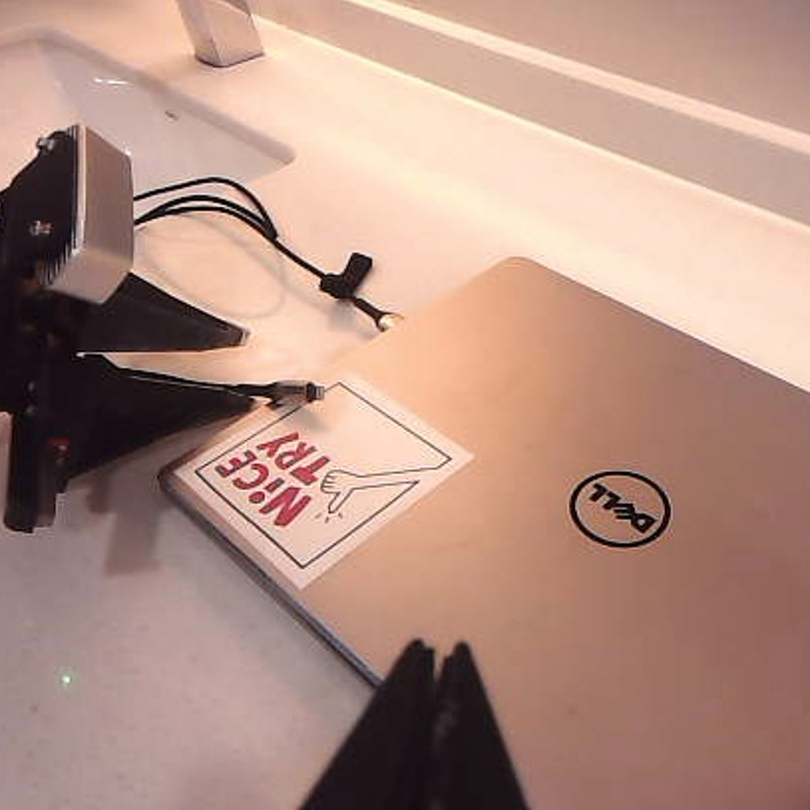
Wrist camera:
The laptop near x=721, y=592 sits 25.6 cm from the gripper's fingertips.
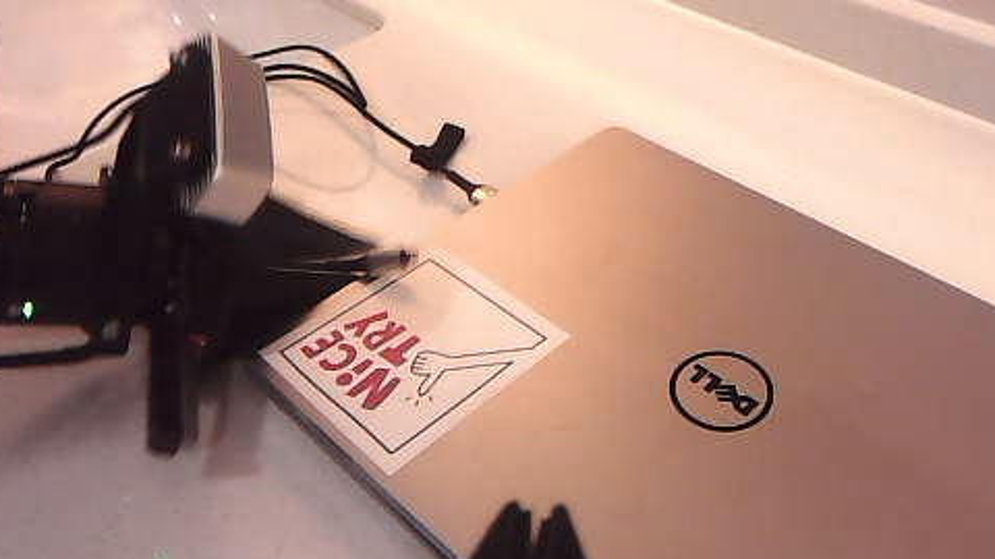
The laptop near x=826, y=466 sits 26.1 cm from the gripper's fingertips.
